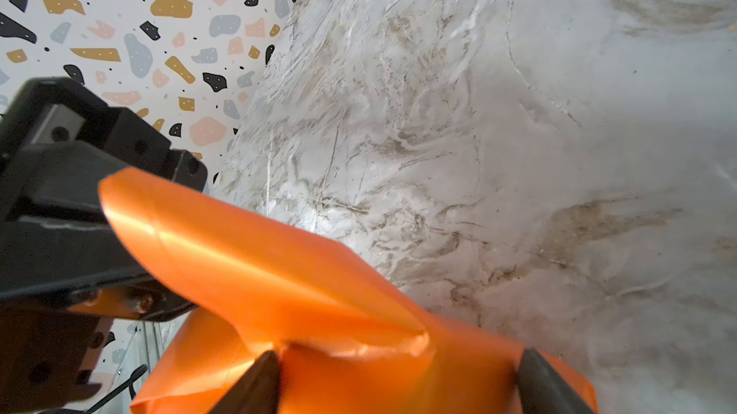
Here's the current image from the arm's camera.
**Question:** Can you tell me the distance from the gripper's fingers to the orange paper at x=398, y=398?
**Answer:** 26mm.

